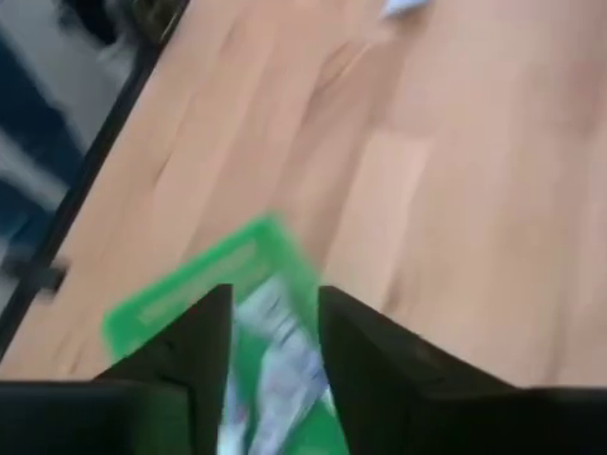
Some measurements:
Prompt: How far off are the gripper fingertips from the green basket @ (257, 253) (cm)?
Response: 13.5 centimeters

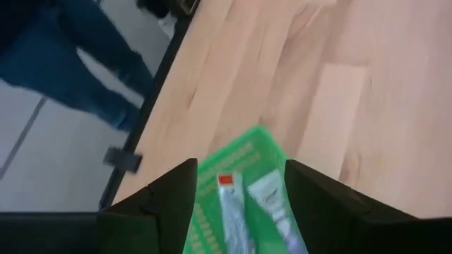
Prompt: How far off are the gripper fingertips from the toothpaste tube @ (237, 239) (cm)?
Response: 12.4 centimeters

